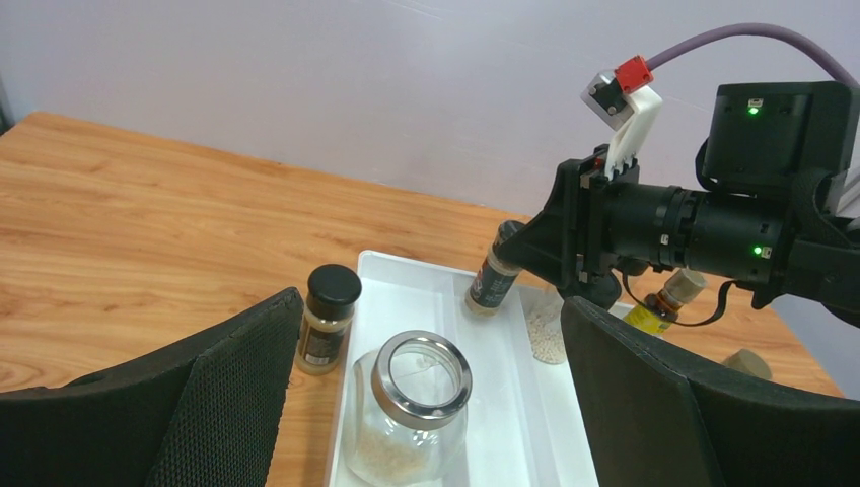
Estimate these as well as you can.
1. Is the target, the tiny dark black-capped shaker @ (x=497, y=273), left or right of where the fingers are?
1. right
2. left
1. right
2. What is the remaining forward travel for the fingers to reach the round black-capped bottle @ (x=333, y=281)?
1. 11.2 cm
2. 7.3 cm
1. 11.2 cm
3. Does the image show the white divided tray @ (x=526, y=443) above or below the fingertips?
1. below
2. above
1. below
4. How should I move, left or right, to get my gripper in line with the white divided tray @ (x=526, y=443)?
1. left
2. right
2. right
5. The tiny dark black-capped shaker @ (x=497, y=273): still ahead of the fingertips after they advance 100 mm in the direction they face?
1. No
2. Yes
2. Yes
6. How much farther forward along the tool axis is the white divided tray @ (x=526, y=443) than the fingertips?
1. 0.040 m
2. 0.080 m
1. 0.040 m
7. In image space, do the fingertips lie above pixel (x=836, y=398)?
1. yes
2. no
1. yes
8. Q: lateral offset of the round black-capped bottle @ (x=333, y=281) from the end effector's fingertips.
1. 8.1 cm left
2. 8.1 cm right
1. 8.1 cm left
